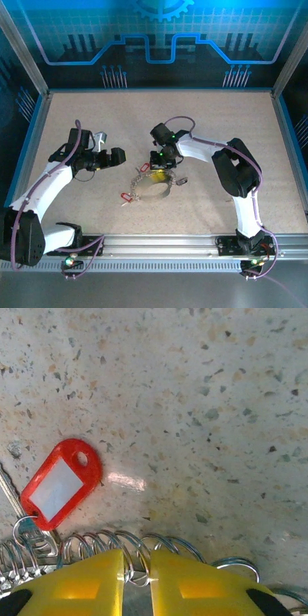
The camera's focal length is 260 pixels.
* **farther from camera (the point at 141,326 vs the point at 98,523):** the point at 98,523
* **the red tag @ 59,483 z distance from camera:** 4.0 inches
* **Distance (the red tag @ 59,483, the point at 159,348):** 2.4 inches
